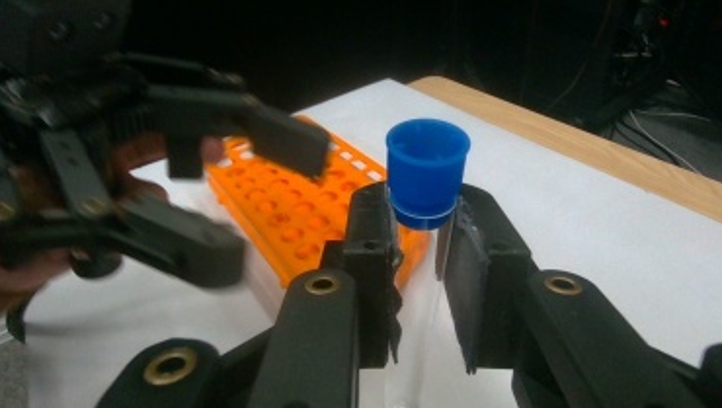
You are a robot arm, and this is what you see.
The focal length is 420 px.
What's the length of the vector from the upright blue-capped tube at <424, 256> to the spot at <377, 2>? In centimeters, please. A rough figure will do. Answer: 141
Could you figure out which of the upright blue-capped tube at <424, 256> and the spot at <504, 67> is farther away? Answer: spot at <504, 67>
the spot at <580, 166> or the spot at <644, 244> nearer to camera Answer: spot at <644, 244>
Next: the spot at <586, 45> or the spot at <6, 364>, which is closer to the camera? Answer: spot at <6, 364>
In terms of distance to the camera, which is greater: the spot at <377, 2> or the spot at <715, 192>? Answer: spot at <377, 2>
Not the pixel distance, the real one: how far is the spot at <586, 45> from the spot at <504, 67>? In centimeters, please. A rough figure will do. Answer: 28
